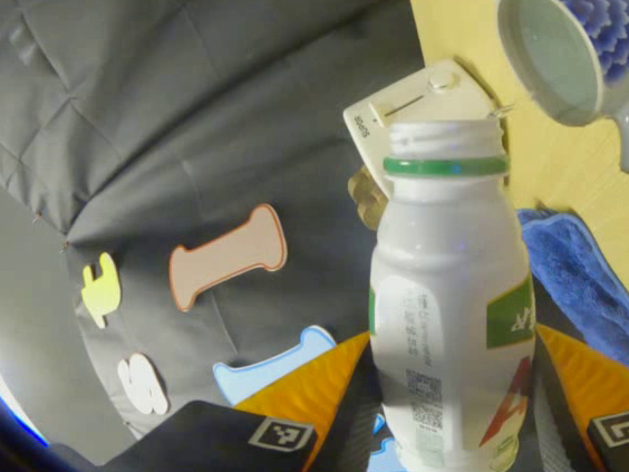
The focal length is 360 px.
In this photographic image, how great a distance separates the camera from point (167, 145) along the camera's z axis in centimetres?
75.9

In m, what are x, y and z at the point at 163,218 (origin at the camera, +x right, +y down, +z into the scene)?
(-0.369, -0.031, 0.805)

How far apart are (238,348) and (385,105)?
548 mm

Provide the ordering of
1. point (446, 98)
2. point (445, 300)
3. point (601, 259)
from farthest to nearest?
point (446, 98) > point (601, 259) > point (445, 300)

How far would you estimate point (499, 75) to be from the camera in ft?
0.90

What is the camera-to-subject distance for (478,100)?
314mm

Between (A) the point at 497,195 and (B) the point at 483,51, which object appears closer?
(A) the point at 497,195

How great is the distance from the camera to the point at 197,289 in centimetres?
71.8

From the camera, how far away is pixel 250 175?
71.3cm

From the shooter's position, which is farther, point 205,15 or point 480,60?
point 205,15

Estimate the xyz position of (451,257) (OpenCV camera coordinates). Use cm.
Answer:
(3.6, 0.7, 9.0)

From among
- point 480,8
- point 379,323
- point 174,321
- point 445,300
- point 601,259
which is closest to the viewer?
point 445,300

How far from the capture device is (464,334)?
0.300 ft

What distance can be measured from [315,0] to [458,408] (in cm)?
64.8

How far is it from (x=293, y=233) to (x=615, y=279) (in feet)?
1.66

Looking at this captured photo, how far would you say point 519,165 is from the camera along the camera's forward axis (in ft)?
1.24

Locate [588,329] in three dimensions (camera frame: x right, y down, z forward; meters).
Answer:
(0.315, 0.150, 0.329)

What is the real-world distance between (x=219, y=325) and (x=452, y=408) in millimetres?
636

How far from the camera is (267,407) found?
3.85 inches

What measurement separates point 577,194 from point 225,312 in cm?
62.5

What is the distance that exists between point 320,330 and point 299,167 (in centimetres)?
33.4

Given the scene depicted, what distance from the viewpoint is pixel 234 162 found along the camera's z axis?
725mm

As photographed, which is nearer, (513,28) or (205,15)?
(513,28)
